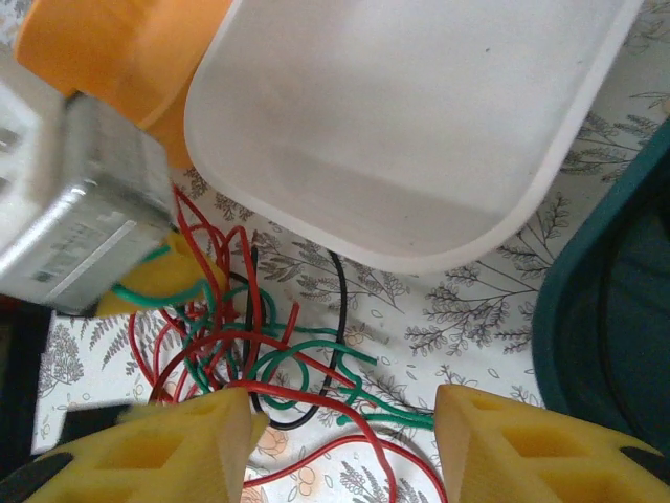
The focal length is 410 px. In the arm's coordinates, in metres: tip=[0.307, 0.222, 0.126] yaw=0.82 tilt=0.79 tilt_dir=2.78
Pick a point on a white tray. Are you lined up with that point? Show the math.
White tray: at (399, 131)
Spot straight below the gripper: (425, 385)
Offset right in the picture: about -0.003 m
Offset up in the picture: about 0.132 m
Picture right, in the arm's axes = (cos(yaw), sin(yaw)) = (cos(0.82), sin(0.82)) = (0.682, 0.731)
Picture up, in the arm's axes = (-sin(yaw), cos(yaw)) = (-0.731, 0.682)
Move = offset right * picture right + offset up * picture up = -0.003 * (0.682, 0.731) + 0.132 * (-0.731, 0.682) = (-0.099, 0.088) m
Target = tip + move = (0.307, 0.222) + (-0.099, 0.088) = (0.208, 0.310) m
Length of the move = sqrt((-0.099)^2 + 0.088^2) = 0.132 m
Lined up (within 0.02 m)? 0.132 >= 0.02, so no
